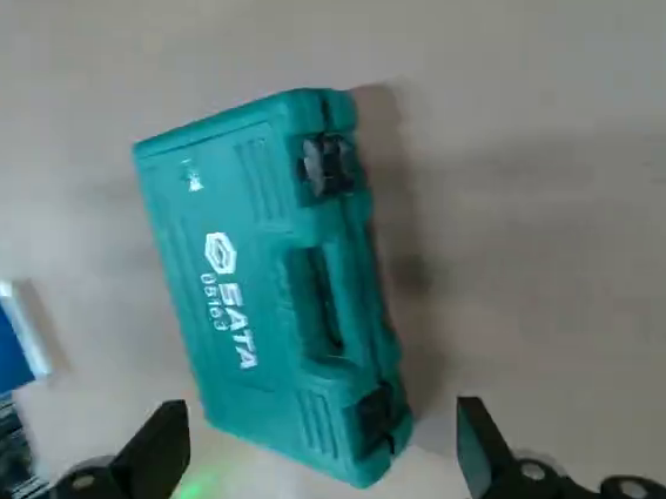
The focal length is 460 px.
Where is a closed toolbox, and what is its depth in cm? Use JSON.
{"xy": [244, 275], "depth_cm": 42.0}
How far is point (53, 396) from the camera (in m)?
1.070
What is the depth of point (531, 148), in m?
0.326
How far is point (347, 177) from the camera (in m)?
0.382
